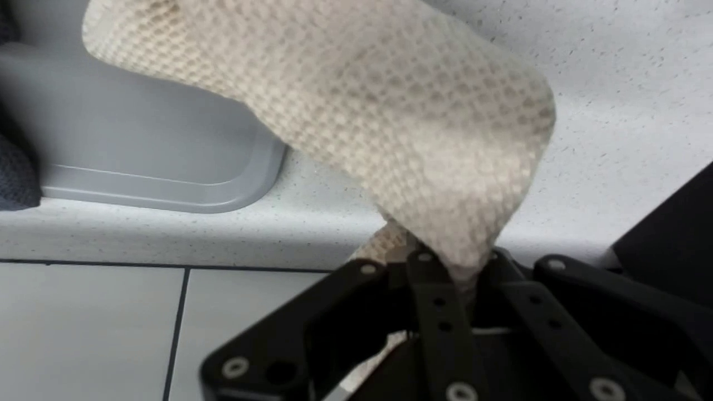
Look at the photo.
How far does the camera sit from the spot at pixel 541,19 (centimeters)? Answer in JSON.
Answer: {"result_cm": 26.0}
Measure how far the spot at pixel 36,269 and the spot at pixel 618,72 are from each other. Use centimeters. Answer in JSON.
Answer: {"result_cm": 52.8}
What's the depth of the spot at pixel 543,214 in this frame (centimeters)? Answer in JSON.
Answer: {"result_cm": 41.7}
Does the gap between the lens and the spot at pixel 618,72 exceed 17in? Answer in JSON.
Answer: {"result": false}
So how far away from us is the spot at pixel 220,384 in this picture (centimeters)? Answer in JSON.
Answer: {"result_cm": 8.0}
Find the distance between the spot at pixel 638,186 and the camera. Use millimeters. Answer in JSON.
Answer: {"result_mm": 403}
